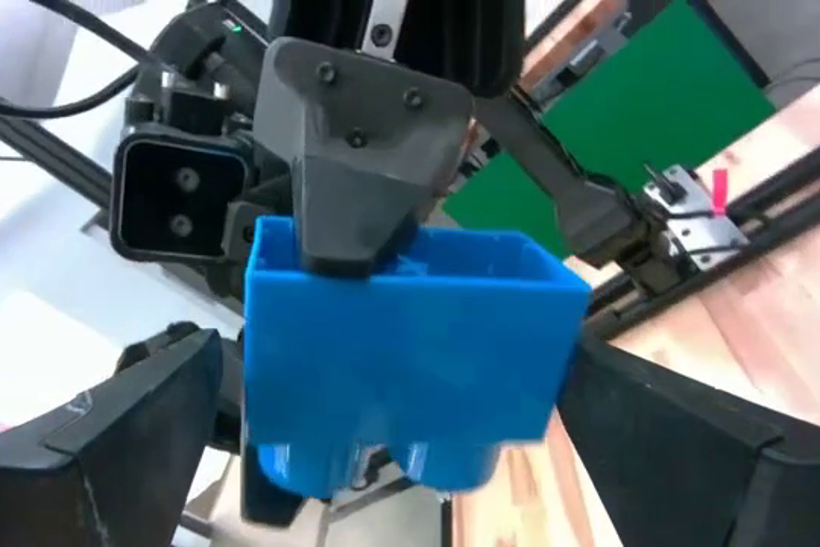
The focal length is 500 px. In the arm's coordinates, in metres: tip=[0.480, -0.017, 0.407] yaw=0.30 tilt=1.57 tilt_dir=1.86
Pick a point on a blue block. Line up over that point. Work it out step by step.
Blue block: at (413, 357)
Spot straight below the gripper: (396, 353)
Error right in the picture ≈ 0.007 m
Error up in the picture ≈ -0.016 m
Picture right, in the arm's axes = (cos(yaw), sin(yaw)) = (cos(0.30), sin(0.30)) = (0.955, 0.296)
Picture up, in the arm's axes = (-sin(yaw), cos(yaw)) = (-0.296, 0.955)
Move = error right × picture right + error up × picture up = 0.007 × (0.955, 0.296) + (-0.016) × (-0.296, 0.955) = (0.011, -0.013) m
New position = tip + move = (0.480, -0.017) + (0.011, -0.013) = (0.491, -0.030) m
Length of the move = √(0.011² + (-0.013)²) = 0.017 m
Lined up before the move (within 0.02 m)? 0.017 < 0.02, so yes
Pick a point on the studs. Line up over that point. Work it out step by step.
Studs: at (313, 468)
Spot straight below the gripper: (396, 353)
Error right in the picture ≈ -0.027 m
Error up in the picture ≈ -0.015 m
Picture right, in the arm's axes = (cos(yaw), sin(yaw)) = (cos(0.30), sin(0.30)) = (0.955, 0.296)
Picture up, in the arm's axes = (-sin(yaw), cos(yaw)) = (-0.296, 0.955)
Move = error right × picture right + error up × picture up = -0.027 × (0.955, 0.296) + (-0.015) × (-0.296, 0.955) = (-0.021, -0.022) m
New position = tip + move = (0.480, -0.017) + (-0.021, -0.022) = (0.459, -0.039) m
Length of the move = √((-0.021)² + (-0.022)²) = 0.030 m
Lined up before the move (within 0.02 m)? 0.030 ≥ 0.02, so no
